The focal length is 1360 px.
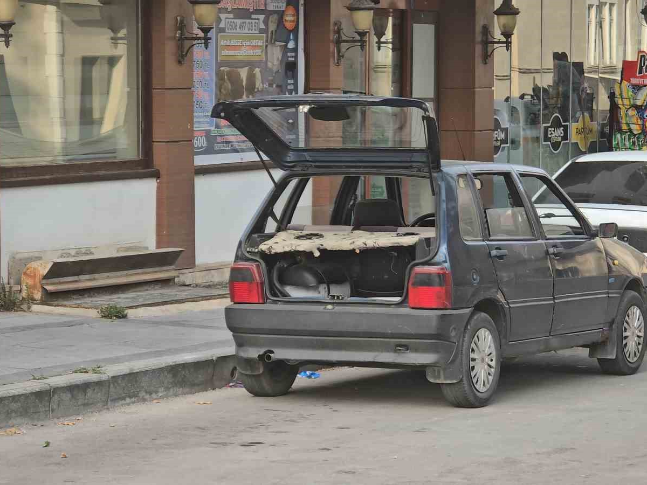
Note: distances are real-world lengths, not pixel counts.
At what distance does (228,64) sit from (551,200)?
5.65 meters

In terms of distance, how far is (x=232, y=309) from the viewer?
8.92m

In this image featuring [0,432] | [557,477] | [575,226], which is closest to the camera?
[557,477]

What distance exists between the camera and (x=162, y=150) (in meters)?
14.2

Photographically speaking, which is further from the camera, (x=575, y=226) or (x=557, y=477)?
(x=575, y=226)

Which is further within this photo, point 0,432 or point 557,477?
point 0,432

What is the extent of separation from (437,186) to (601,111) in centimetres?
1588

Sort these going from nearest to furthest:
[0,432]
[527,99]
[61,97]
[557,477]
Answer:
[557,477]
[0,432]
[61,97]
[527,99]

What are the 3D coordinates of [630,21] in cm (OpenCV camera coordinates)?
(559, -403, 2453)

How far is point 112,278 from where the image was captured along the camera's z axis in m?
13.1

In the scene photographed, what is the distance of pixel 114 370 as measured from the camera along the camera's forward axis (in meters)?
9.11

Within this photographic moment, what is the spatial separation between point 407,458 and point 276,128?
2.93 metres

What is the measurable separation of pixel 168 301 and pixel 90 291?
77 centimetres

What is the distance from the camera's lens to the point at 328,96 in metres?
8.64

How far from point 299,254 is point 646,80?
1735 cm

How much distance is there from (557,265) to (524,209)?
0.47 meters

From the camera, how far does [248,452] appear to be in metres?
7.41

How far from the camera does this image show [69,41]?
1355 cm

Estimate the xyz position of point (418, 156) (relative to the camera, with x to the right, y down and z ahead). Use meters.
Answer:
(0.61, -0.56, 8.72)

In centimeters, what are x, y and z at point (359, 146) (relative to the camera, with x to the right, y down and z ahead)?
(24, -64, 903)

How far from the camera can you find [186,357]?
973 cm

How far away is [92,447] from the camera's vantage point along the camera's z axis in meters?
7.66

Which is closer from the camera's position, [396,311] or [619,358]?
[396,311]
